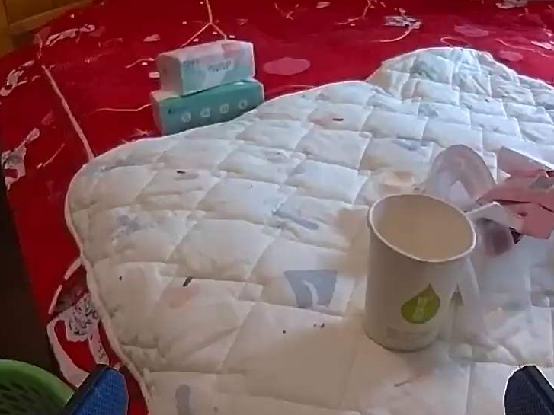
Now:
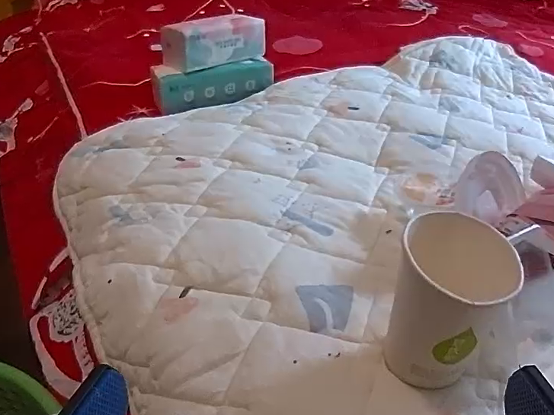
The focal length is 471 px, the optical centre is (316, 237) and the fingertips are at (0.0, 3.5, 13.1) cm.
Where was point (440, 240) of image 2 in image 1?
[404, 217]
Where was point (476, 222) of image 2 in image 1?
[437, 201]
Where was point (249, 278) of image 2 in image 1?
[243, 266]
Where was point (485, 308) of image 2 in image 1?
[439, 265]
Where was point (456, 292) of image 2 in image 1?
[412, 253]
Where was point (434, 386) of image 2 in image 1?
[409, 348]
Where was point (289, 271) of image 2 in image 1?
[279, 259]
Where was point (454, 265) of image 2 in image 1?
[415, 237]
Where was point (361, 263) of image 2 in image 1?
[344, 252]
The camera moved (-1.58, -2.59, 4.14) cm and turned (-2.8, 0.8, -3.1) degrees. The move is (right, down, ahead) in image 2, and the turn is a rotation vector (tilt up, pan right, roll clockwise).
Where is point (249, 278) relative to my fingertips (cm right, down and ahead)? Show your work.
In image 1: (243, 266)
Lens distortion: small
Without the rotation = (243, 266) rotated by (2.8, -0.8, 3.1) degrees = (236, 239)
Parallax in y = 239 - 278 = -39 px
Pixels from centre = 239 - 237 = 2 px
Depth = (focal length * move down - pixels from centre * move ahead) / parallax = (471 * (-2.59) - 2 * 4.14) / (-39) = (-1219.89 - 8.28) / (-39) = -1228.17 / (-39) = 31.5 cm
Right of the camera = (x - centre x) * depth / focal length = (249 - 316) * 31.5 / 471 = -4.5 cm
Down from the camera = (y - centre y) * depth / focal length = (278 - 237) * 31.5 / 471 = 2.7 cm
From the fingertips = (right, down, depth) - fingertips = (-4.5, 2.7, 31.5) - (0.0, 3.5, 13.1) = (-4.5, -0.8, 18.4) cm
Between the fingers? no
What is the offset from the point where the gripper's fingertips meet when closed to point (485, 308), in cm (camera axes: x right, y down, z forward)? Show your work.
In image 1: (439, 265)
Lens distortion: small
Without the rotation = (439, 265) rotated by (2.8, -0.8, 3.1) degrees = (431, 248)
Parallax in y = 248 - 308 = -60 px
Pixels from centre = 248 - 237 = 11 px
Depth = (focal length * move down - pixels from centre * move ahead) / parallax = (471 * (-2.59) - 11 * 4.14) / (-60) = (-1219.89 - 45.54) / (-60) = -1265.43 / (-60) = 21.1 cm
Right of the camera ~ 8.0 cm
Down from the camera ~ 3.4 cm
From the fingertips = (right, down, depth) - fingertips = (8.0, 3.4, 21.1) - (0.0, 3.5, 13.1) = (8.0, -0.1, 8.0) cm
Between the fingers? no
